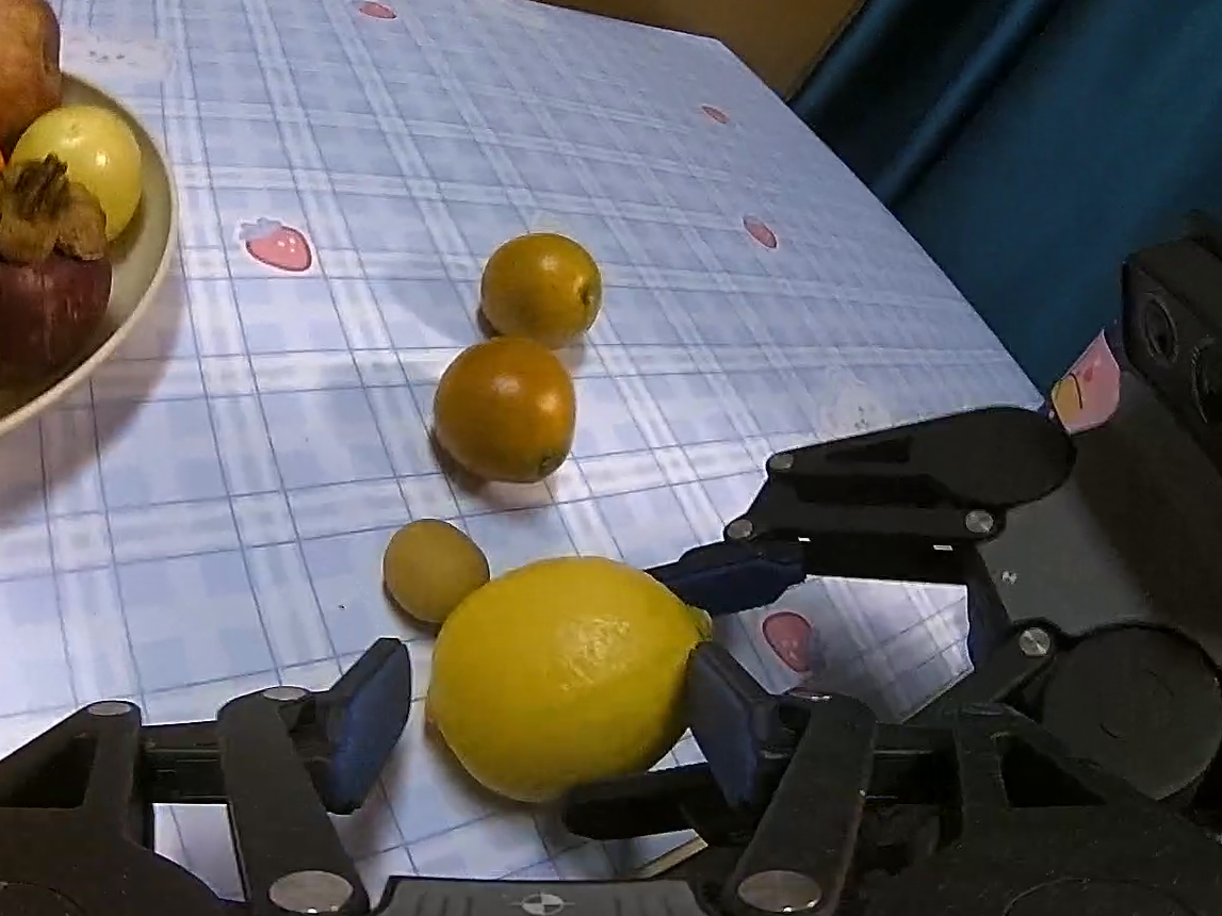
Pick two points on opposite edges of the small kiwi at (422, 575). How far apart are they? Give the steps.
Real size ≈ 2.4 cm
Edge pixels: (393, 604), (466, 534)
Apparent size = √((466 - 393)² + (604 - 534)²) = 101 px
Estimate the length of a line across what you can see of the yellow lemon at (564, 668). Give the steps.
Real size ≈ 5.0 cm
Edge pixels: (528, 803), (594, 557)
Apparent size = √((594 - 528)² + (803 - 557)²) = 255 px
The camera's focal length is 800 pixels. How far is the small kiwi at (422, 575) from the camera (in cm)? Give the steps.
Depth = focal length · real size / apparent size = 800 · 2.4 / 101 = 19.0 cm
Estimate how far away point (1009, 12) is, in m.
0.56
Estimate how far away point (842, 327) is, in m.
0.40
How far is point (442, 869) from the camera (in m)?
0.15
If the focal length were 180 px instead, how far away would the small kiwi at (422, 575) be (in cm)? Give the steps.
Depth = focal length · real size / apparent size = 180 · 2.4 / 101 = 4.3 cm
